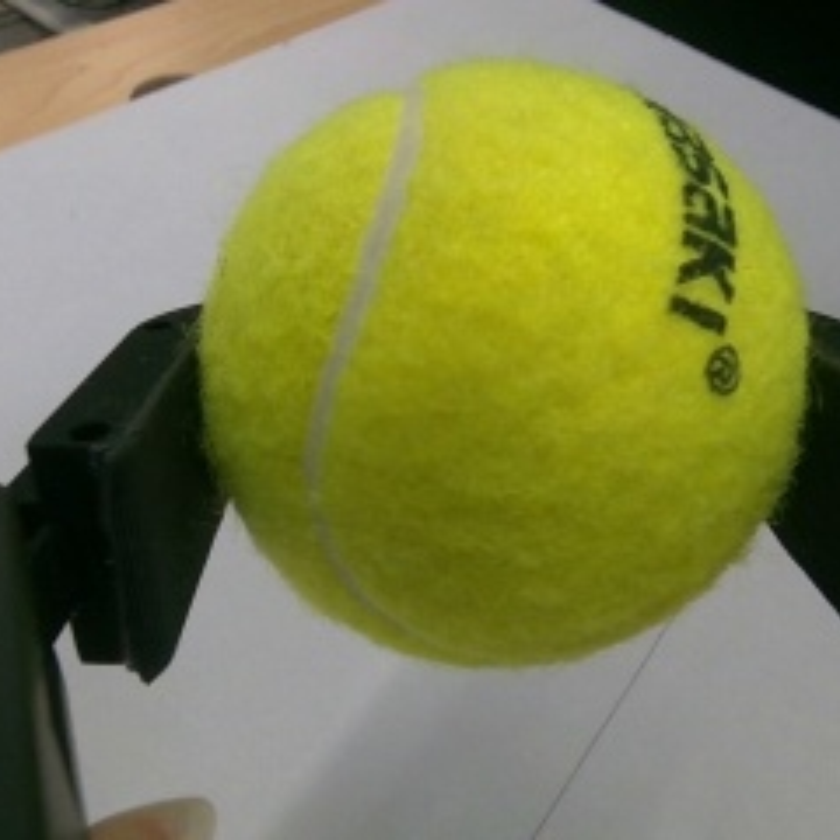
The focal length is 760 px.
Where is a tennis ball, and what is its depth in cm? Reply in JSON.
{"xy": [505, 320], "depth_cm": 6.7}
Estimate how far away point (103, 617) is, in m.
0.080
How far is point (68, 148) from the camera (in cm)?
30.1
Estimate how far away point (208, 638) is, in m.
0.188
